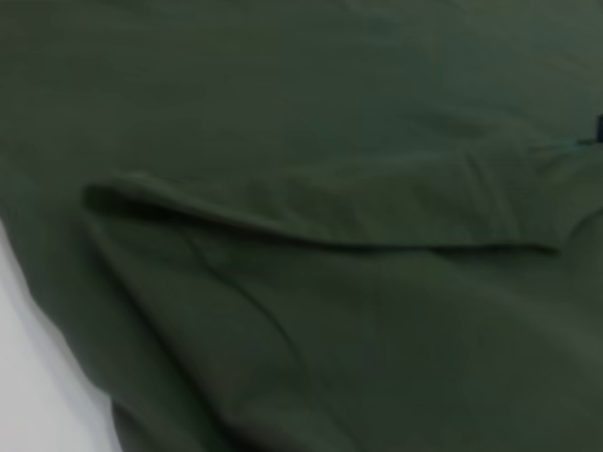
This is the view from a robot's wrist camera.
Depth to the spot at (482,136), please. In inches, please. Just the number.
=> 16.8
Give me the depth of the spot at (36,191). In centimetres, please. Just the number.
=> 30.8
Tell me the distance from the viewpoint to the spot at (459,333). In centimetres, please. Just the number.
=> 29.9
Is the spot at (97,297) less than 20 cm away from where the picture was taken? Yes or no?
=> no
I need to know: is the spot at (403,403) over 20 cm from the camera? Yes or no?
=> yes
